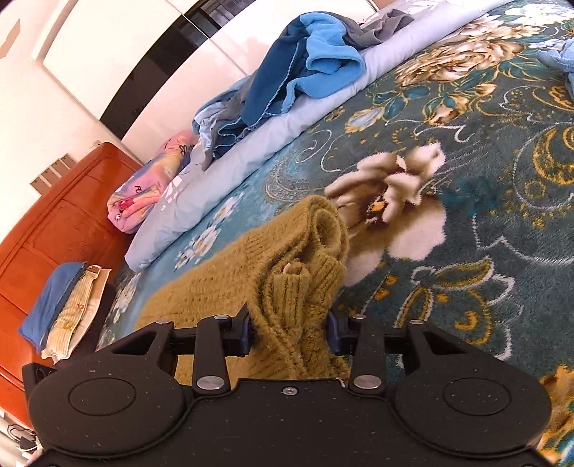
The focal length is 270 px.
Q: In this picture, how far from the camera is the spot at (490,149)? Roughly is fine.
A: Around 17 cm.
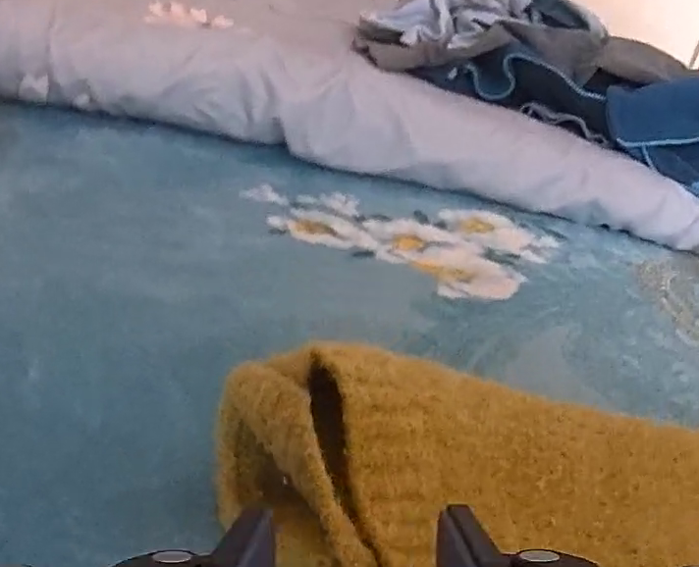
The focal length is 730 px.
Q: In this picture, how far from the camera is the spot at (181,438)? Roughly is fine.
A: Around 26 cm.
